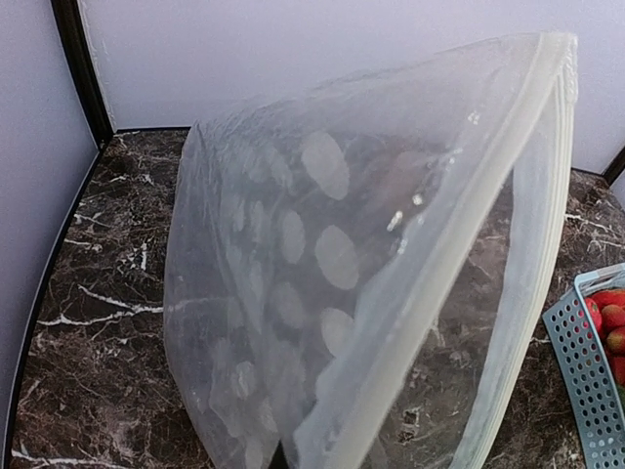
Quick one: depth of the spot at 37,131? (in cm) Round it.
Approx. 36 cm
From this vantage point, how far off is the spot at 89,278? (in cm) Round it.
Approx. 35 cm
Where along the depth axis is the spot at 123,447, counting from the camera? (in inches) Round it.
Approx. 10 in
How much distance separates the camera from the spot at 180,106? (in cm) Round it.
Approx. 52 cm
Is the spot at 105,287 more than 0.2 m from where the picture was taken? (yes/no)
Yes
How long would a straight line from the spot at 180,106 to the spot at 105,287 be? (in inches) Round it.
Approx. 13 in
